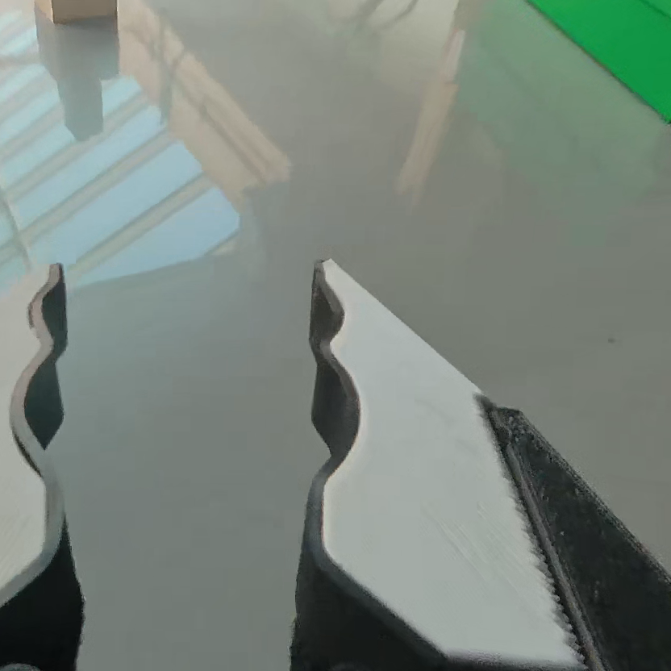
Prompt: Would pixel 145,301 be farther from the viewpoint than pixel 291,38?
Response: No

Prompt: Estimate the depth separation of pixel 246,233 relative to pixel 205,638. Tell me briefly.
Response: Roughly 0.134 m farther from the camera.

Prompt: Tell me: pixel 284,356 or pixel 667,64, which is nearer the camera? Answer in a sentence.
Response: I'd say pixel 284,356.

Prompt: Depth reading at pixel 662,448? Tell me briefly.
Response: Roughly 0.275 m.

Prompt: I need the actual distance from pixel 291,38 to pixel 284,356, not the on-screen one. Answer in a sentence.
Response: I get 0.317 m.

